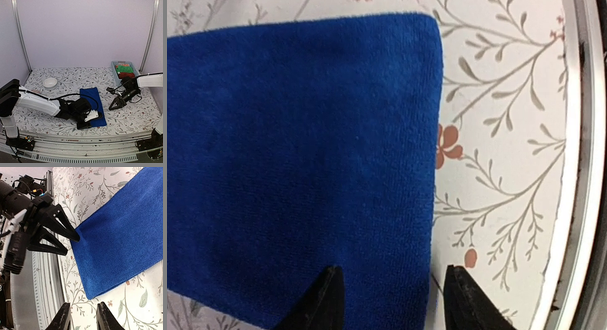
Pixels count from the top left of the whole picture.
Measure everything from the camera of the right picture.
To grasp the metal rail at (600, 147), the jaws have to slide right.
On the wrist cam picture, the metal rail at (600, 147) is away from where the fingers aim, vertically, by three centimetres up.
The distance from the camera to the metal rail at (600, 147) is twelve centimetres.
